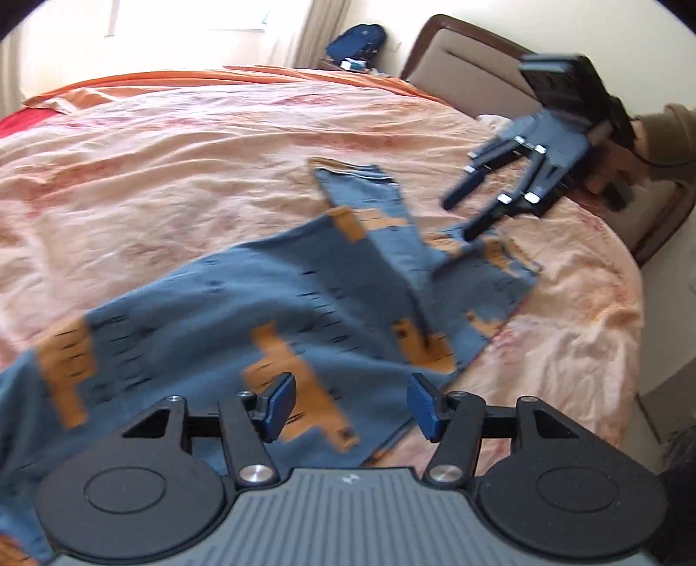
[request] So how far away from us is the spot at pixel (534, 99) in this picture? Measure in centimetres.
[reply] 119.0 centimetres
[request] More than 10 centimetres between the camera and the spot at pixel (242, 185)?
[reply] yes
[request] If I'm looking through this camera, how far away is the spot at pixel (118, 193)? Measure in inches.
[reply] 10.5 inches
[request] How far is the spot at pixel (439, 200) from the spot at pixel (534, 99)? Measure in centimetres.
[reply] 137.8 centimetres
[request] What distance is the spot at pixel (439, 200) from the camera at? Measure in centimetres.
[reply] 46.3 centimetres
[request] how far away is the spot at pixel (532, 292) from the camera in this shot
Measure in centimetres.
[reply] 39.0 centimetres
